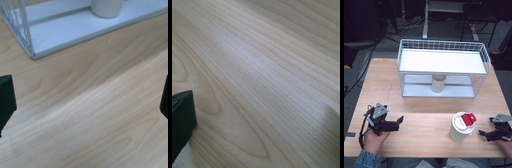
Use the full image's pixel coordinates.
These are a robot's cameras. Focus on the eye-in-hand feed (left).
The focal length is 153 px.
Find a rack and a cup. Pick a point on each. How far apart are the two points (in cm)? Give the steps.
Rack: at (34, 31), depth ≈ 26.9 cm
Cup: at (107, 8), depth ≈ 29.1 cm
Gap in the image plane ≈ 14.4 cm
Depth gap = 29.1 − 26.9 = 2.2 cm
Total distance = √(gap in the image plane² + depth gap²) = √(14.4² + 2.2²) = 14.6 cm
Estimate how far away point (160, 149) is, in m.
0.17
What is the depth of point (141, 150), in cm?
16.9
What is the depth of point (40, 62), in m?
0.24
